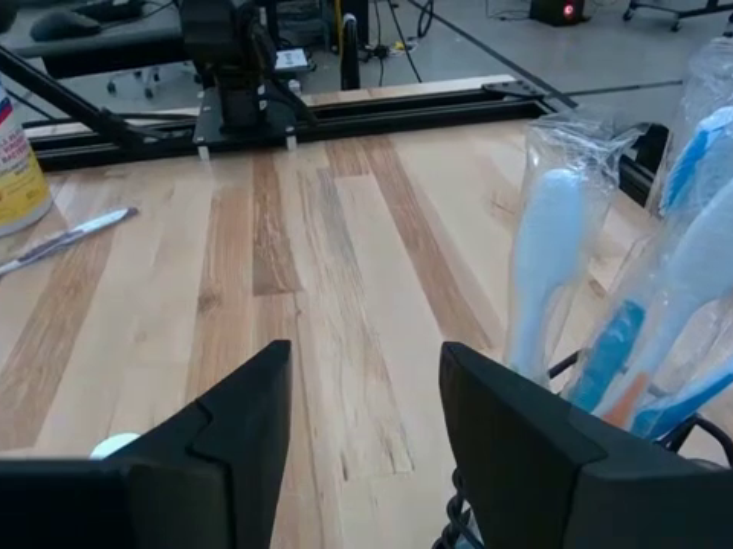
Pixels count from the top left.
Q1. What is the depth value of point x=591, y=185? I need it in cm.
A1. I'd estimate 12.3 cm.

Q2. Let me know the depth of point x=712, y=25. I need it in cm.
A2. Estimated at 418.1 cm.

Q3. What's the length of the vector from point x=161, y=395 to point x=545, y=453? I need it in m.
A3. Straight line: 0.291 m.

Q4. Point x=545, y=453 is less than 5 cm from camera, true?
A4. No.

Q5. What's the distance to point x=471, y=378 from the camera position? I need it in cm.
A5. That's 8.7 cm.

